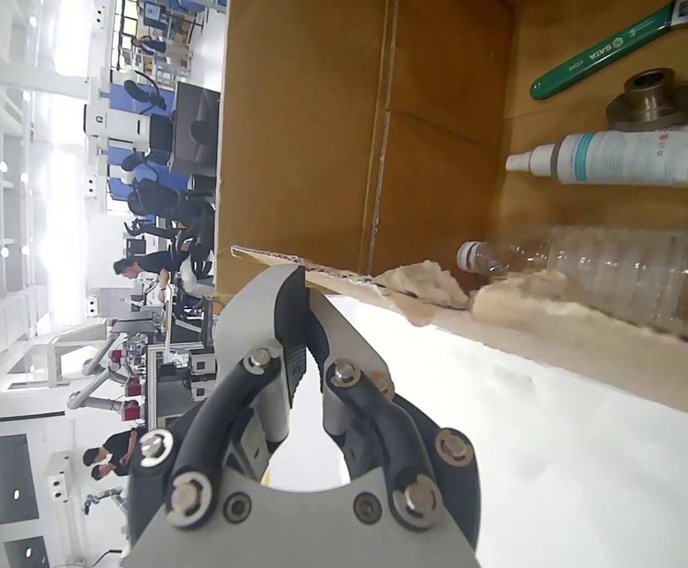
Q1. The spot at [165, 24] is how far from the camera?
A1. I'd say 523.5 centimeters.

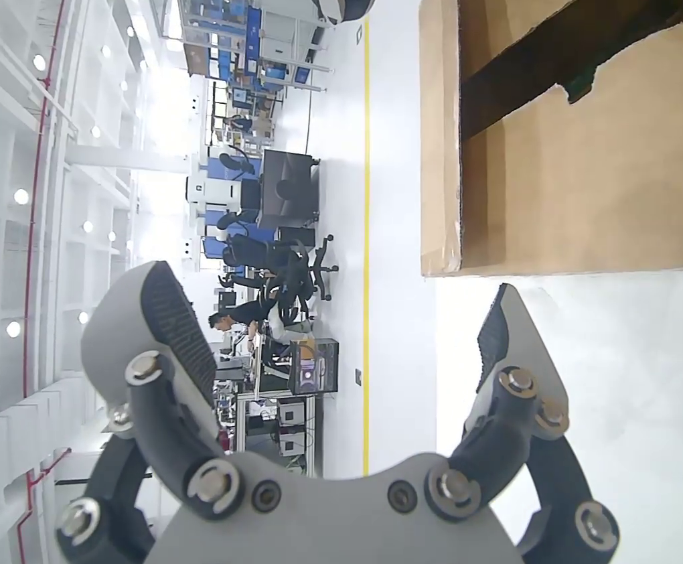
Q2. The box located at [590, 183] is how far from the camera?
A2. I'd say 18.0 centimeters.

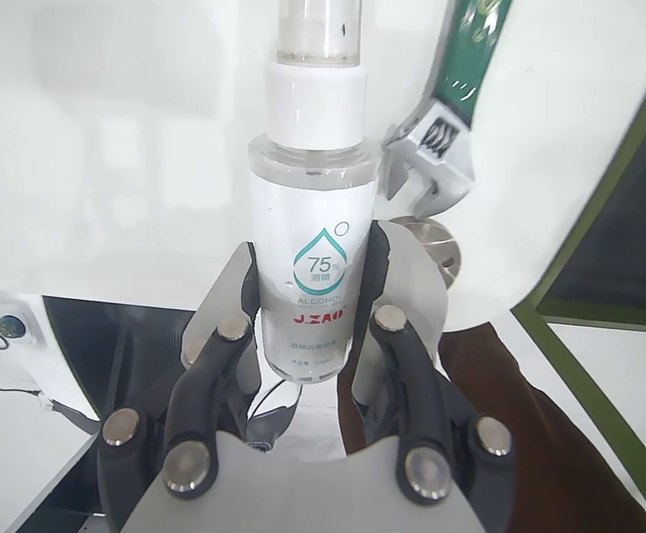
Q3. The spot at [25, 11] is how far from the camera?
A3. I'd say 10.2 centimeters.

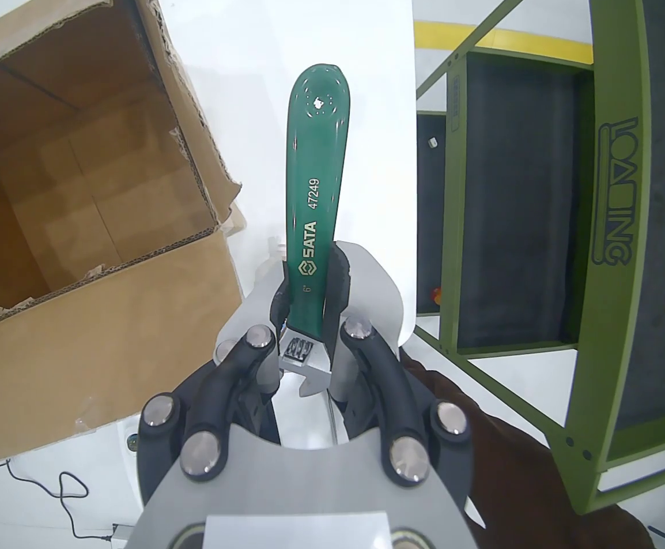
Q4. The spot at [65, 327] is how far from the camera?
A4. I'd say 19.6 centimeters.

